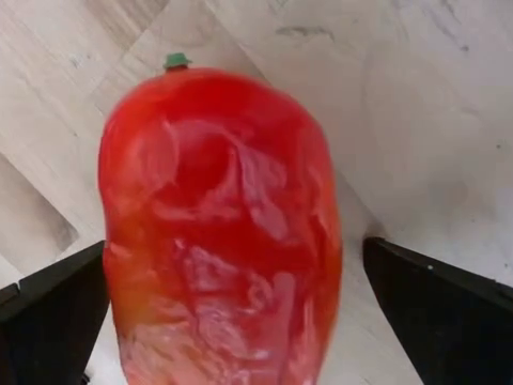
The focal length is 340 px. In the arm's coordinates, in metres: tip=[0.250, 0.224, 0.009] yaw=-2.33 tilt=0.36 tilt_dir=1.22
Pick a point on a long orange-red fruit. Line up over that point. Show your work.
Long orange-red fruit: at (221, 224)
Where the gripper would land: (239, 253)
Error right in the picture ≈ 0.001 m
Error up in the picture ≈ 0.029 m
Picture right, in the arm's axes = (cos(yaw), sin(yaw)) = (cos(-2.33), sin(-2.33)) = (-0.688, -0.725)
Picture up, in the arm's axes = (-sin(yaw), cos(yaw)) = (0.725, -0.688)
Move = error right * picture right + error up * picture up = 0.001 * (-0.688, -0.725) + 0.029 * (0.725, -0.688) = (0.020, -0.021) m
New position = tip + move = (0.250, 0.224) + (0.020, -0.021) = (0.270, 0.203) m
Distance to move = sqrt(0.020^2 + (-0.021)^2) = 0.029 m
Already lined up (within 0.02 m)? 0.029 >= 0.02, so no
